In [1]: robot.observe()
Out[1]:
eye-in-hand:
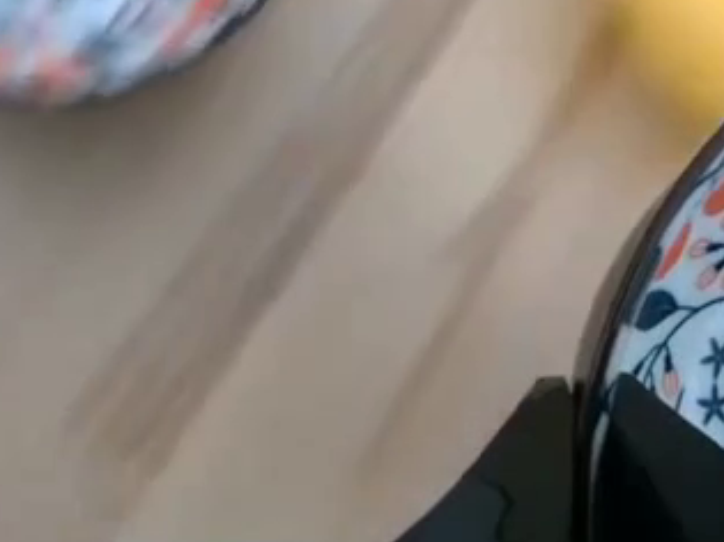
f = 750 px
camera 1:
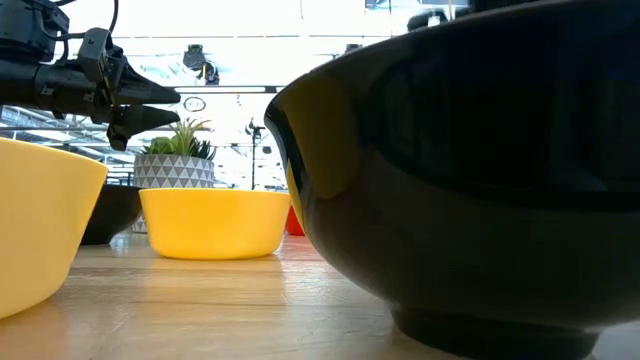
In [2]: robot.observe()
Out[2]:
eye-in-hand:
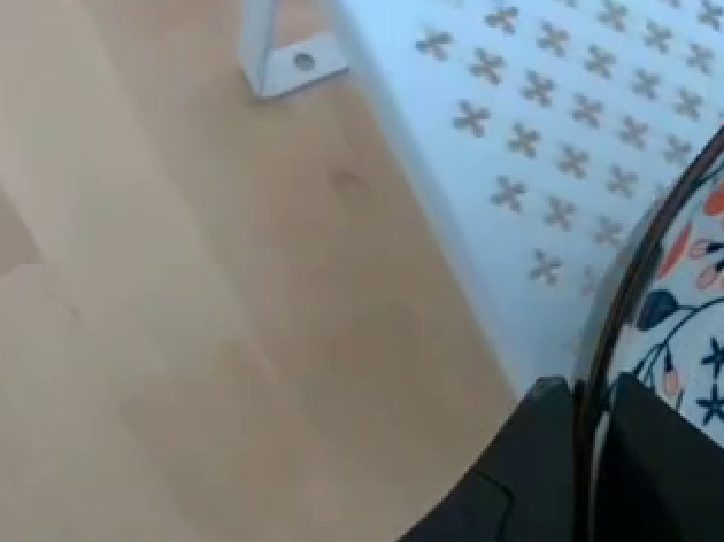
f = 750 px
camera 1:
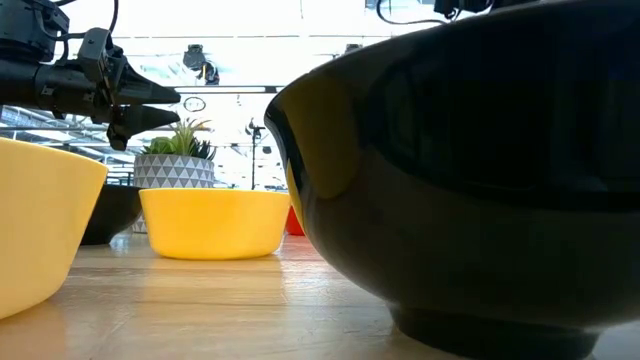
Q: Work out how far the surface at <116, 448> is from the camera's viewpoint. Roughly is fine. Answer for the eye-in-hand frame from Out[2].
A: 10 inches
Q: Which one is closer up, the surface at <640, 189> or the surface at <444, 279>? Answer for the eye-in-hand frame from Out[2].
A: the surface at <640, 189>
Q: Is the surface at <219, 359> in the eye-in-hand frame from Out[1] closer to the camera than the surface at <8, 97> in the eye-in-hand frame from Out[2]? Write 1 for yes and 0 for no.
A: 1
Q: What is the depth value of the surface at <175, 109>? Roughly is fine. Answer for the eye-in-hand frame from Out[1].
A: 9 inches
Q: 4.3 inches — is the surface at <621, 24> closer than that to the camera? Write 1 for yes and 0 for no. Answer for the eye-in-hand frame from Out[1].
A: 0
